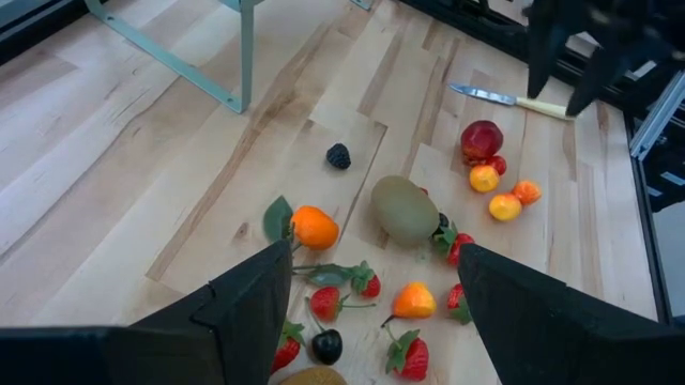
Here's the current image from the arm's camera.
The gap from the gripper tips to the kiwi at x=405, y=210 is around twenty-one centimetres.
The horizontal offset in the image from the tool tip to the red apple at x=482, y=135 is fifteen centimetres to the right.
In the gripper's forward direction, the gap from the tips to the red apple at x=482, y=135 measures thirty-one centimetres.
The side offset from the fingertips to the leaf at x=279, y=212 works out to seven centimetres to the left.
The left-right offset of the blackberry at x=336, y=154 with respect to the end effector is two centimetres to the left.
